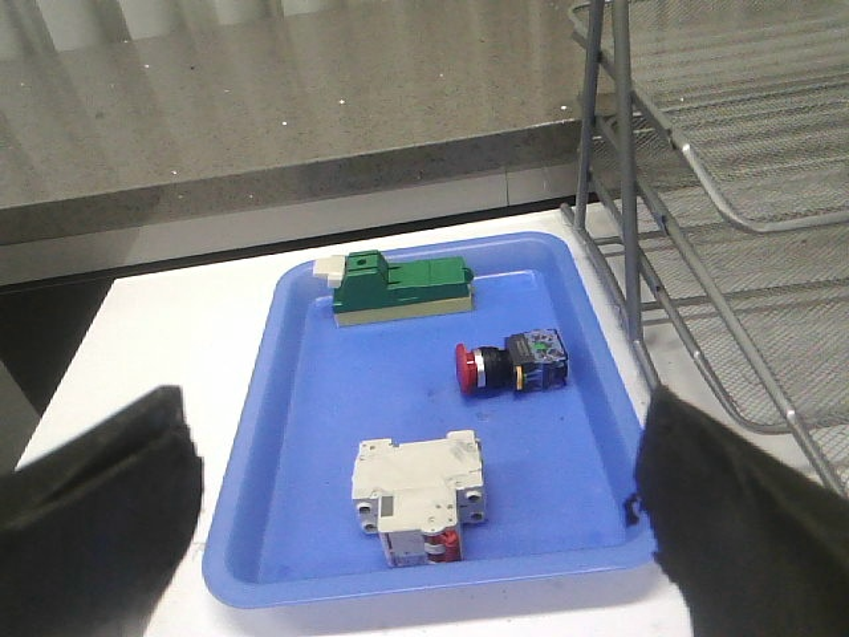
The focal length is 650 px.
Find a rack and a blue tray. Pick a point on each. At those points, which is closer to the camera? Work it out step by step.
Rack: at (718, 165), depth ≈ 38.5 cm
Blue tray: at (332, 388), depth ≈ 49.8 cm
Depths: 38.5 < 49.8
Closer to the camera: rack
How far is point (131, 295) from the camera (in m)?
0.646
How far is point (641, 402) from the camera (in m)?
0.446
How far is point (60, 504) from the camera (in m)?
0.068
